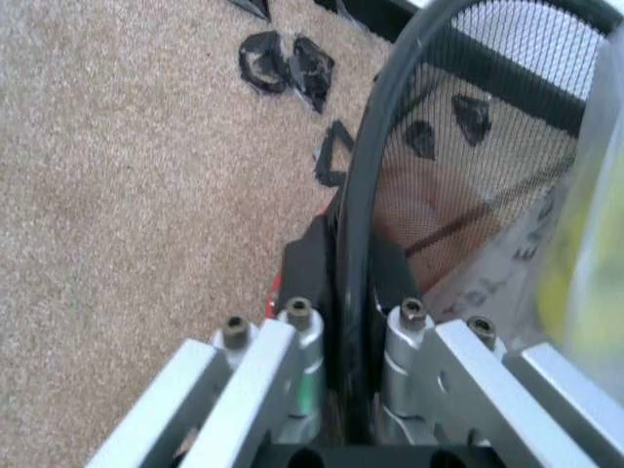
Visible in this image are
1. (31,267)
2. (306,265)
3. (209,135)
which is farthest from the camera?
(209,135)

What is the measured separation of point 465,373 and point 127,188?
12.91 inches

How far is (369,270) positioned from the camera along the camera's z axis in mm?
105

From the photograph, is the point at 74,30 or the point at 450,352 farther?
the point at 74,30

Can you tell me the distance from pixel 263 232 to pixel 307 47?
0.192 meters

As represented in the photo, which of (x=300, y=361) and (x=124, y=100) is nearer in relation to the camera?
(x=300, y=361)

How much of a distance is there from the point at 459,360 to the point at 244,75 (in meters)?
0.359

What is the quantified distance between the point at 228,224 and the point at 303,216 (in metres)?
0.085

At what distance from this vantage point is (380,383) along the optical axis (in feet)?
0.325

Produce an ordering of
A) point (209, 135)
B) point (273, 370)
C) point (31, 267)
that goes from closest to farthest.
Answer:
point (273, 370) → point (31, 267) → point (209, 135)

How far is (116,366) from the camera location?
28.1 centimetres

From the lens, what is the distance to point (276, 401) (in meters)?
0.073

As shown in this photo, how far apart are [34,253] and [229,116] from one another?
0.206m

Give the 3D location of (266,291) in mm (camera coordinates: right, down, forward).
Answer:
(-47, 43, 336)

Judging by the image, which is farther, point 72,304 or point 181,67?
point 181,67

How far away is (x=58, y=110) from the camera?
0.303 meters

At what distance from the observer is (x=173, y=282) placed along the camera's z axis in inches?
12.19

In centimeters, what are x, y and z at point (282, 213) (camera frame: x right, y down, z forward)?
(-3.2, -2.1, 35.8)

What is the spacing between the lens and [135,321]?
0.959 feet

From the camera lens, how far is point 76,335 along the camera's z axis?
276mm

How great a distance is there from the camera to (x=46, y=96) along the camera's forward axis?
30.1cm

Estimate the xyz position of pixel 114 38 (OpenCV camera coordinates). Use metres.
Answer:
(-0.208, -0.158, 0.331)
